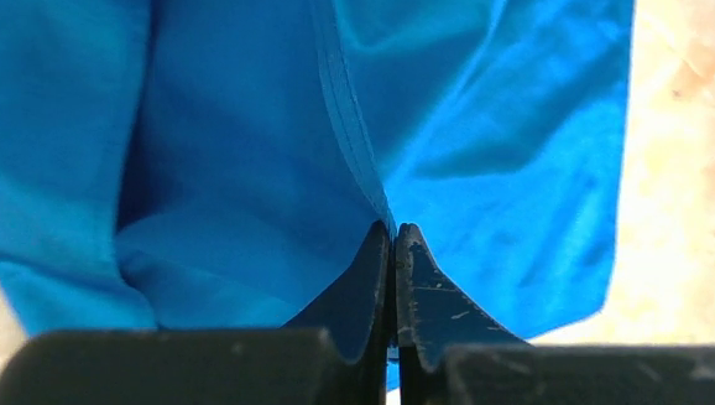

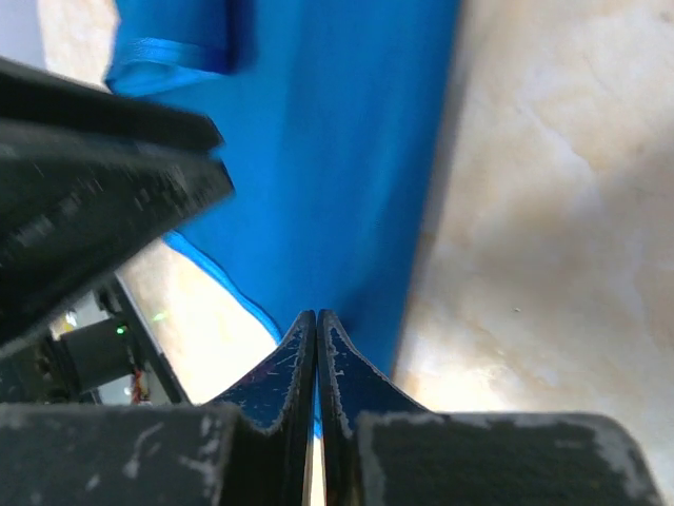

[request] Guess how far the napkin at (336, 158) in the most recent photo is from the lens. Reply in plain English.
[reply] 15.8 cm.
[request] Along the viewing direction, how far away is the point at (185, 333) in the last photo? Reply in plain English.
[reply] Roughly 35.8 cm from the viewpoint.
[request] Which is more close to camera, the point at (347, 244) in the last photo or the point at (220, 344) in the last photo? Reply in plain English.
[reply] The point at (347, 244) in the last photo is the nearer one.
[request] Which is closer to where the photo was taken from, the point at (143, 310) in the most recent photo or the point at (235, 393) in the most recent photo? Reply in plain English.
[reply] The point at (235, 393) in the most recent photo is closer to the camera.
